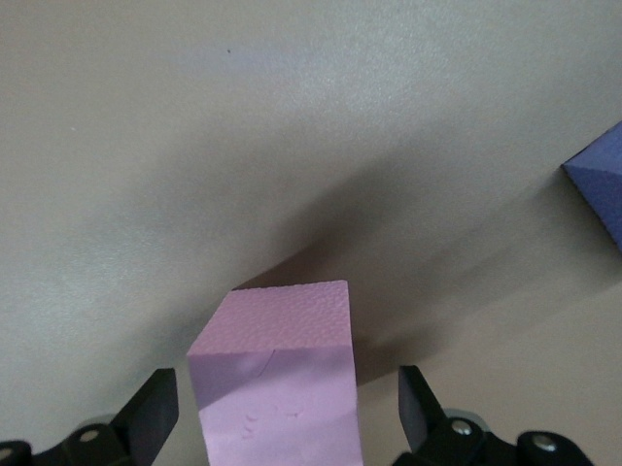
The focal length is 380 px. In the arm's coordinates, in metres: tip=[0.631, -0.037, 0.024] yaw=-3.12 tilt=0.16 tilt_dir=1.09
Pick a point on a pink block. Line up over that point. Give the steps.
Pink block: pixel (270, 361)
Where the gripper would land: (288, 371)
Gap right in the picture ≈ -0.001 m
Gap up in the picture ≈ 0.024 m
Picture right, in the arm's axes = (cos(yaw), sin(yaw)) = (cos(-3.12), sin(-3.12)) = (-1.000, -0.022)
Picture up, in the arm's axes = (-sin(yaw), cos(yaw)) = (0.022, -1.000)
Move = gap right * picture right + gap up * picture up = -0.001 * (-1.000, -0.022) + 0.024 * (0.022, -1.000) = (0.002, -0.024) m
Goal = tip + move = (0.631, -0.037) + (0.002, -0.024) = (0.633, -0.061) m
Distance to move = sqrt(0.002^2 + (-0.024)^2) = 0.024 m
Lined up before the move (within 0.02 m)? 0.024 >= 0.02, so no
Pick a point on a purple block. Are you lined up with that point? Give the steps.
Purple block: pixel (595, 169)
Where the gripper would land: (288, 371)
Gap right in the picture ≈ 0.118 m
Gap up in the picture ≈ 0.086 m
Picture right, in the arm's axes = (cos(yaw), sin(yaw)) = (cos(-3.12), sin(-3.12)) = (-1.000, -0.022)
Picture up, in the arm's axes = (-sin(yaw), cos(yaw)) = (0.022, -1.000)
Move = gap right * picture right + gap up * picture up = 0.118 * (-1.000, -0.022) + 0.086 * (0.022, -1.000) = (-0.116, -0.089) m
Goal = tip + move = (0.631, -0.037) + (-0.116, -0.089) = (0.515, -0.126) m
Distance to move = sqrt((-0.116)^2 + (-0.089)^2) = 0.146 m
Lined up (within 0.02 m)? 0.146 >= 0.02, so no
